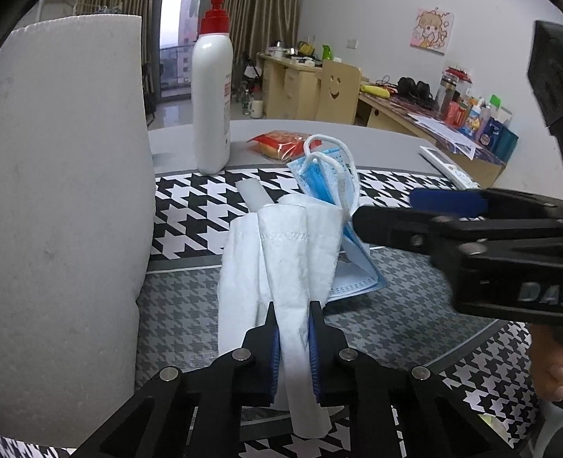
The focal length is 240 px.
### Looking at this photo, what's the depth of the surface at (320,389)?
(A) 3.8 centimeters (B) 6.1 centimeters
(B)

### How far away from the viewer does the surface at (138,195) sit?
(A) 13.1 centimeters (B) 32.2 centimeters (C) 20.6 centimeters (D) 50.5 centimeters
(A)

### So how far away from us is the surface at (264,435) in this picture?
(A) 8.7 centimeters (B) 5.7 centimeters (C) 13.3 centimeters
(A)

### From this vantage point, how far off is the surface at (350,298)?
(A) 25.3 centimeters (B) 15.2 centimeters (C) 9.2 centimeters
(B)

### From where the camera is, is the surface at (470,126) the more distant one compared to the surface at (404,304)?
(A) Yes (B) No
(A)

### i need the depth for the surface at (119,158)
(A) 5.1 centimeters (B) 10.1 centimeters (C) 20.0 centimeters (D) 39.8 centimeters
(B)

